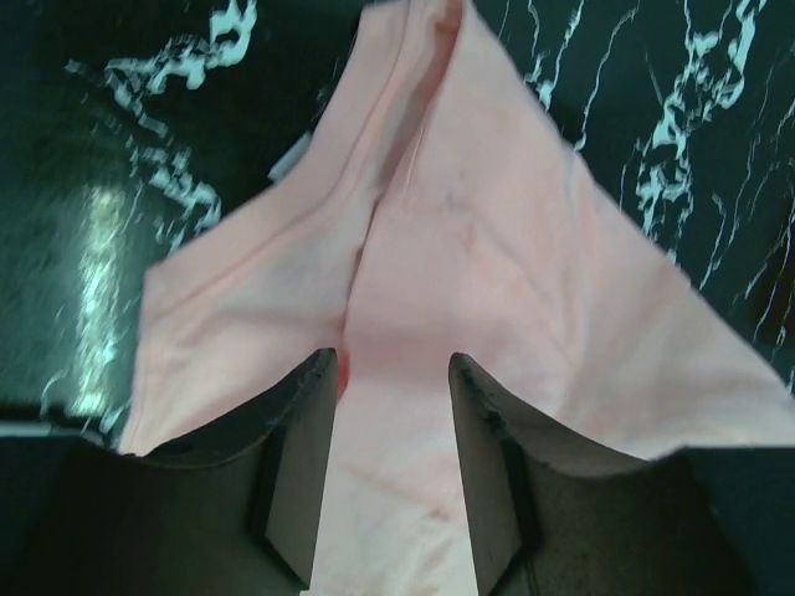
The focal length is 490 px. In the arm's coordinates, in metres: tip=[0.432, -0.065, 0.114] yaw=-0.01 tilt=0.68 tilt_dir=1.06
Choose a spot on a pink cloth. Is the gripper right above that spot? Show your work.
Pink cloth: at (437, 226)
Where the gripper would land: (321, 287)
Error right in the image ≈ 0.061 m
Error up in the image ≈ 0.029 m
Image right, in the arm's axes = (cos(yaw), sin(yaw)) = (cos(-0.01), sin(-0.01)) = (1.000, -0.010)
Image up, in the arm's axes = (-sin(yaw), cos(yaw)) = (0.010, 1.000)
Move = error right × image right + error up × image up = 0.061 × (1.000, -0.010) + 0.029 × (0.010, 1.000) = (0.061, 0.028) m
Goal = tip + move = (0.432, -0.065) + (0.061, 0.028) = (0.493, -0.037) m
Length of the move = √(0.061² + 0.028²) = 0.067 m
Lined up (within 0.02 m)? 0.067 ≥ 0.02, so no
